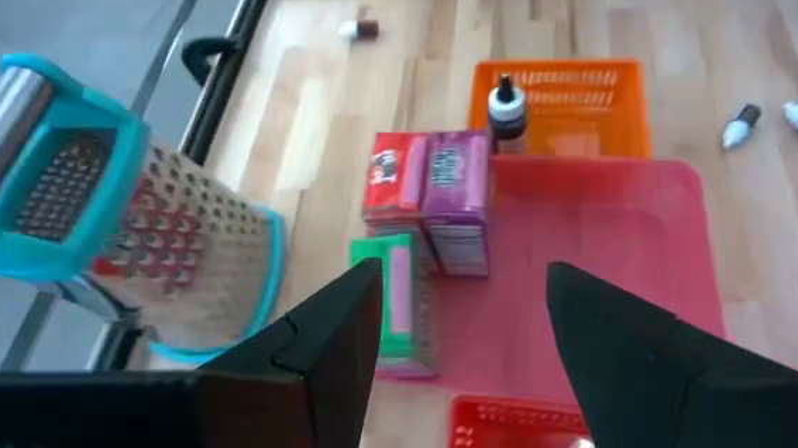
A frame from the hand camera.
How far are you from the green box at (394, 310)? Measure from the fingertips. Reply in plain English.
About 6.6 inches straight-line.

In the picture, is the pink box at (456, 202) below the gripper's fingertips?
No.

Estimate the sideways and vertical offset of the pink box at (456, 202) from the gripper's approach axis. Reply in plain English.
It's 0.4 inches right and 1.9 inches down.

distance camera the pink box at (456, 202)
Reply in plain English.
It's about 11.7 inches away.

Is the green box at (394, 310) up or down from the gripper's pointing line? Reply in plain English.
Move down.

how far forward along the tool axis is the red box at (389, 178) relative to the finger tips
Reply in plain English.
Around 8.0 inches to go.

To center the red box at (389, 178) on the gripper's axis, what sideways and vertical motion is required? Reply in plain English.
Shift 1.3 inches left and 1.5 inches down.

